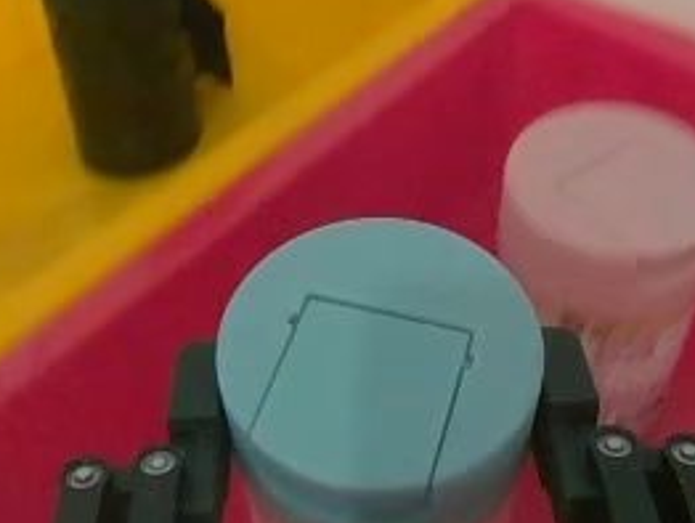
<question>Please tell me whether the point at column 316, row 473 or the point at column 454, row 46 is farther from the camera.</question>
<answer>point at column 454, row 46</answer>
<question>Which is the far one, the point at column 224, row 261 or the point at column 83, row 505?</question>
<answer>point at column 224, row 261</answer>
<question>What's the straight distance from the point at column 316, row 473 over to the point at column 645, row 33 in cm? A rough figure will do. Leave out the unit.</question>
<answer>20</answer>
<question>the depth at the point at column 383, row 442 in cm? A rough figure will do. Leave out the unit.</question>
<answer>15</answer>
